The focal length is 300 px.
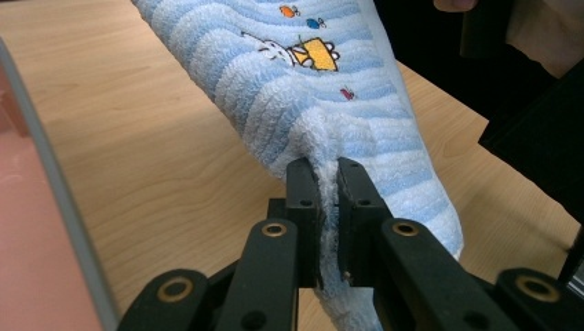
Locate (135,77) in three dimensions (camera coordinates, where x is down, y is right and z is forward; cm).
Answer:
(-9.2, -16.4, 31.2)

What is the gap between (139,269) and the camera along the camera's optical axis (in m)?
0.194

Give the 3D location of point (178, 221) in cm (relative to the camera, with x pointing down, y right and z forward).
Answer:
(4.1, -8.4, 21.9)

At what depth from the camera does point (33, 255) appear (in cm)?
18.6

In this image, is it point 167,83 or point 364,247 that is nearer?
point 364,247

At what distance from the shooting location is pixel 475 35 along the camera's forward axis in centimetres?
18.7

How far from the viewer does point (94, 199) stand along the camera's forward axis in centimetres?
21.9

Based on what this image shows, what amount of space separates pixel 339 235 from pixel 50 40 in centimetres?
39.9

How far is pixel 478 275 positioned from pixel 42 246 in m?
0.312

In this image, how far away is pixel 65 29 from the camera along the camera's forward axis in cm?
34.3

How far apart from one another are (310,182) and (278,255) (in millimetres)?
34

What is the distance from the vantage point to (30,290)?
0.571 ft

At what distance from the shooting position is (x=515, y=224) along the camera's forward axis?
274mm

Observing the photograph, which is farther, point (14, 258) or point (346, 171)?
point (14, 258)

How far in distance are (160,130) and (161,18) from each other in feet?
0.543

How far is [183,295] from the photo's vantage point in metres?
0.054

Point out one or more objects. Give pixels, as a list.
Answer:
- towel (331, 104)

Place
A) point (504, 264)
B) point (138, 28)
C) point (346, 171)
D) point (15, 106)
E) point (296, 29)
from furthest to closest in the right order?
1. point (138, 28)
2. point (504, 264)
3. point (15, 106)
4. point (296, 29)
5. point (346, 171)
